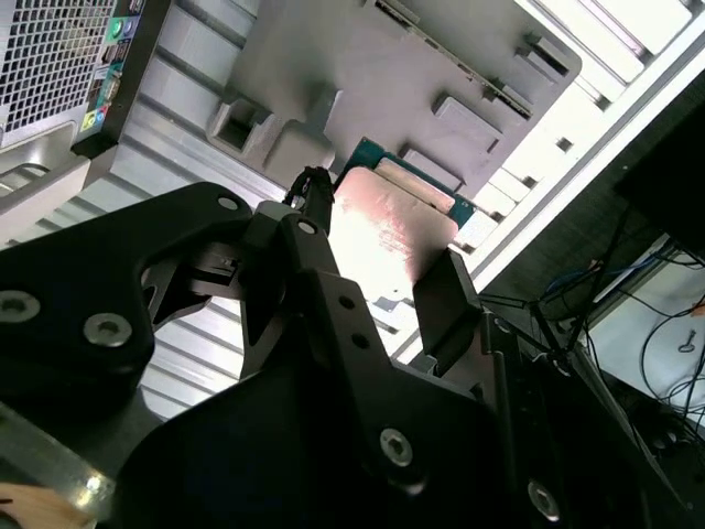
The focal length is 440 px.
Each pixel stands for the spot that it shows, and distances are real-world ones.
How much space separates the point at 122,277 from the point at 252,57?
0.292m

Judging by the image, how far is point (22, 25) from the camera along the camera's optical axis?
0.196 m

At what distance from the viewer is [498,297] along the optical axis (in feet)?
4.350

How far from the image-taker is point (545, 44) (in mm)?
290

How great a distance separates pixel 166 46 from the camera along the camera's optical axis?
323 millimetres

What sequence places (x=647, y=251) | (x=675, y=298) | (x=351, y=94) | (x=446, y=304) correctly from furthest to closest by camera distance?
(x=675, y=298) > (x=647, y=251) > (x=351, y=94) > (x=446, y=304)

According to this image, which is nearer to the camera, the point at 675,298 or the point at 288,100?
the point at 288,100

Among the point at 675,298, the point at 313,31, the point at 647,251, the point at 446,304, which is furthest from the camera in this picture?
the point at 675,298

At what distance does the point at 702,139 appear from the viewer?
109.9 centimetres

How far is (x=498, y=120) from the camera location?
338 mm

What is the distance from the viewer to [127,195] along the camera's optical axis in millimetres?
387

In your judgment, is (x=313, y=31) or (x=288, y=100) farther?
(x=288, y=100)

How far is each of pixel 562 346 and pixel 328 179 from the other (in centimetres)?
116.4

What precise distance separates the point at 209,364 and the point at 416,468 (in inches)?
18.45

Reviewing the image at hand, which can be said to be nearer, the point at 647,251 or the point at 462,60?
the point at 462,60

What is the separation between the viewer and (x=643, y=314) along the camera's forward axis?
1.309 m

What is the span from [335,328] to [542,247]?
141.2 centimetres

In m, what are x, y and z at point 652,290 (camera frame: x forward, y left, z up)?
(1.261, -0.881, -0.086)

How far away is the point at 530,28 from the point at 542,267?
47.52 inches

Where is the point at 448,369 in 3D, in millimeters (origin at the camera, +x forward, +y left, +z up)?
(123, -28, -31)

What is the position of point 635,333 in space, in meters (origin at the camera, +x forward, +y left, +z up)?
(1.350, -0.887, -0.226)

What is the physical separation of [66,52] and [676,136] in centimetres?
138.8

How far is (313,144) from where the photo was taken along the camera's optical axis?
0.214m
